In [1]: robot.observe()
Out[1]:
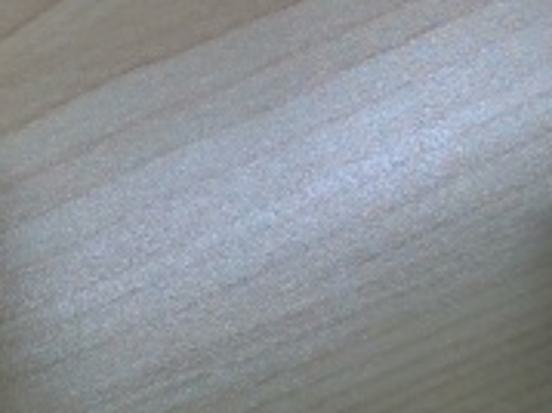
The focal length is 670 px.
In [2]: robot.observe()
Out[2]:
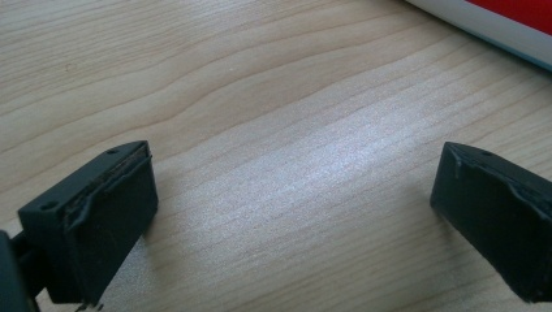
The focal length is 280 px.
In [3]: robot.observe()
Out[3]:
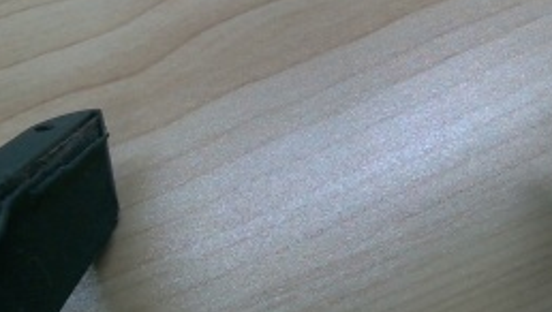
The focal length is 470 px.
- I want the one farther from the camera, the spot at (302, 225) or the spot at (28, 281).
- The spot at (302, 225) sits farther back.
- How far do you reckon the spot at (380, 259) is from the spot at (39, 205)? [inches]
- ~2.5 in
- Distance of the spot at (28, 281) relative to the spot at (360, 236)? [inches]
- Looks like 2.4 in.
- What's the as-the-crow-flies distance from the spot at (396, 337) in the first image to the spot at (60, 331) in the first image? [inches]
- That's roughly 1.9 in.
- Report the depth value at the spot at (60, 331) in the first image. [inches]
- It's roughly 3.8 in from the lens.
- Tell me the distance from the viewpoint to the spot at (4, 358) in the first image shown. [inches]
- I'd say 3.7 in.
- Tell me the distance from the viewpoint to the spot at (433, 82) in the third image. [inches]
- Looks like 4.3 in.
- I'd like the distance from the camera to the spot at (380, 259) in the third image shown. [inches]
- The camera is 3.8 in from the spot at (380, 259) in the third image shown.
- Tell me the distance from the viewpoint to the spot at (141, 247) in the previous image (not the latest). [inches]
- The camera is 3.7 in from the spot at (141, 247) in the previous image (not the latest).
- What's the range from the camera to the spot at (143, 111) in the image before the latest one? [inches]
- Its depth is about 4.4 in.
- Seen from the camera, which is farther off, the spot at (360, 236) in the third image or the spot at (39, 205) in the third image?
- The spot at (360, 236) in the third image.
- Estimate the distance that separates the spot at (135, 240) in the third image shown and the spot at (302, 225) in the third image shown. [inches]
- The distance is about 1.4 in.
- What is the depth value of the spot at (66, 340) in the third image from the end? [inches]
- The depth is 3.7 in.
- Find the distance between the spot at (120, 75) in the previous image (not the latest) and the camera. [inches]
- It's roughly 4.7 in from the lens.
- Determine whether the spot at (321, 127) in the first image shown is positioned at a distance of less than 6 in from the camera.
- yes
